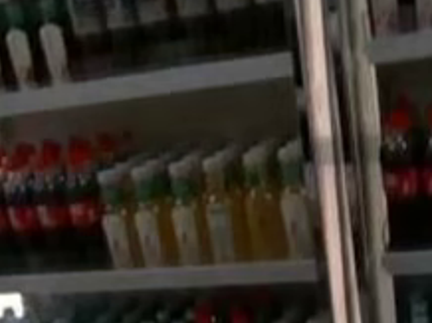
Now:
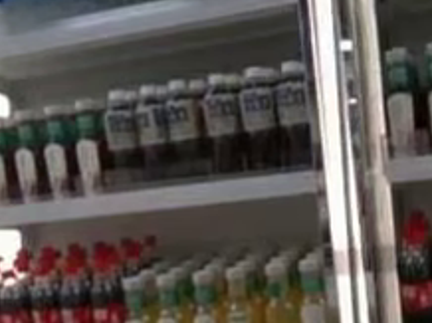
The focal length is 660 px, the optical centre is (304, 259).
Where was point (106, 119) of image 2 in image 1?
[69, 1]
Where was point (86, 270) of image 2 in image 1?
[59, 165]
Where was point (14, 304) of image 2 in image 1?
out of view
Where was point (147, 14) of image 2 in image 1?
out of view
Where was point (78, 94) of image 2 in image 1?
out of view
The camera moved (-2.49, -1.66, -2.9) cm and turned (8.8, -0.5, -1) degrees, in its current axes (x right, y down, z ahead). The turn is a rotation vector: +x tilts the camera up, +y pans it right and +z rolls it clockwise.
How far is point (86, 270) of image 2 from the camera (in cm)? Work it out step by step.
In image 1: (59, 165)
Lens distortion: small
Without the rotation = (59, 165) rotated by (-8.8, 0.5, 1) degrees = (69, 263)
Disparity in x = 69 − 86 = -17 px
Pixels from centre = 69 − 304 = -235 px
Depth = (focal length × move right − pixels from centre × move ahead) ÷ disparity = (660 × (-2.49) − (-235) × (-2.9)) ÷ (-17) = (-1643.4 − 681.5) ÷ (-17) = -2324.9 ÷ (-17) = 136.8 cm
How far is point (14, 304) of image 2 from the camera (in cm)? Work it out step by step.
In image 1: out of view, so can't triangulate
Depth ≈ 134.7 cm
